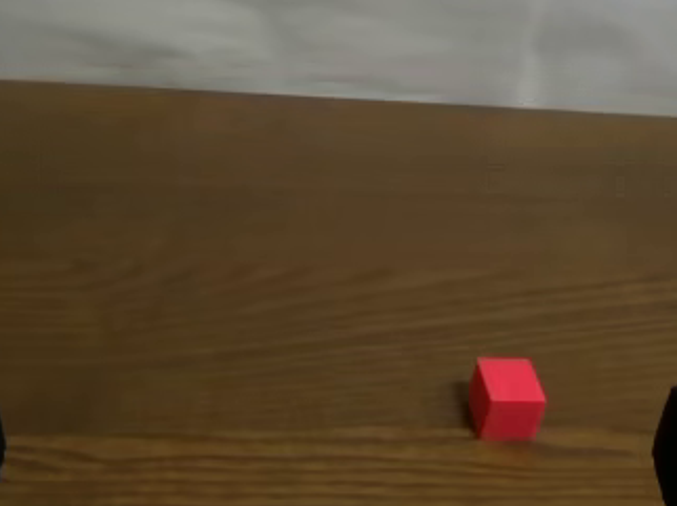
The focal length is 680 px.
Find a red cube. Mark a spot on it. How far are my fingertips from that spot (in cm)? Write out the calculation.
Where the fingertips would meet: at (321, 425), depth ≈ 9.6 cm
Red cube: at (505, 385), depth ≈ 31.1 cm
Ahead = object depth - fingertip depth = 31.1 - 9.6 = 21.5 cm
Right of the fingertips ≈ 8.5 cm
Down from the fingertips ≈ 6.1 cm
Straight-line distance = √(ahead² + right² + down²) = √(21.5² + 8.5² + 6.1²) = 23.9 cm
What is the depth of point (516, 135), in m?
0.619
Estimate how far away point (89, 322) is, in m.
0.360
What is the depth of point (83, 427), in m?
0.301
